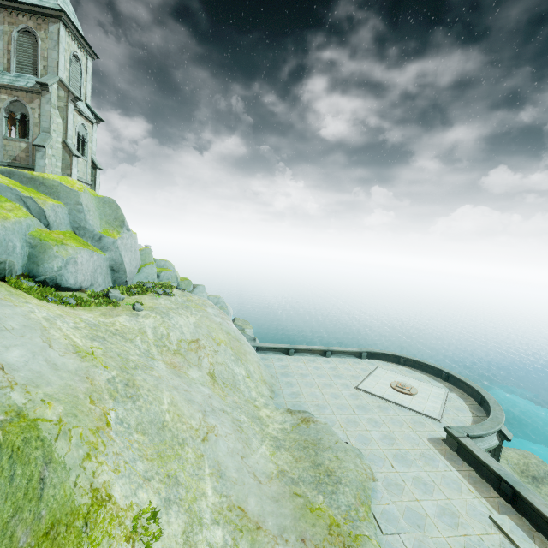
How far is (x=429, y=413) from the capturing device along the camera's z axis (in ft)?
60.5

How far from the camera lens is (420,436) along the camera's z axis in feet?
52.9

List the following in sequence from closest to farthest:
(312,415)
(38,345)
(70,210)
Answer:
(38,345) → (312,415) → (70,210)

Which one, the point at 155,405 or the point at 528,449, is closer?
the point at 155,405

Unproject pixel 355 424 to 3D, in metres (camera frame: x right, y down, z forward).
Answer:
(4.96, 9.12, 16.62)

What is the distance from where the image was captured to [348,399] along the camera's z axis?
764 inches

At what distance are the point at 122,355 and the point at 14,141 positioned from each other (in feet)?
75.6

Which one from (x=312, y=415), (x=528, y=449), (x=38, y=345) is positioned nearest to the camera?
(x=38, y=345)

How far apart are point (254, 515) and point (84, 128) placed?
3274 centimetres

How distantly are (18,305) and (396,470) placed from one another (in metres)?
17.9

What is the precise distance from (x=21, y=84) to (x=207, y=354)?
26266 millimetres

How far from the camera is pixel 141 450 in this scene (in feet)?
29.1

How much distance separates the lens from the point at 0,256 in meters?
13.5

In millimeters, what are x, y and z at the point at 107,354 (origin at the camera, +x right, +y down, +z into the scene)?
(-6786, 3262, 11164)

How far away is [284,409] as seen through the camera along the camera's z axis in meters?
17.3

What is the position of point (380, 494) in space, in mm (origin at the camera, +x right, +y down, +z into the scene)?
(4550, 9411, 11695)

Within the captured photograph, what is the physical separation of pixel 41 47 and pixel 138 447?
3155 centimetres

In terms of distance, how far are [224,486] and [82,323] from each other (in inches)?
362

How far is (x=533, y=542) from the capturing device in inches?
406

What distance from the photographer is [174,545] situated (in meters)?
7.69

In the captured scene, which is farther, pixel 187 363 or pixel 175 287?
pixel 175 287

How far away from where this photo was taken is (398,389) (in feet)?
69.6
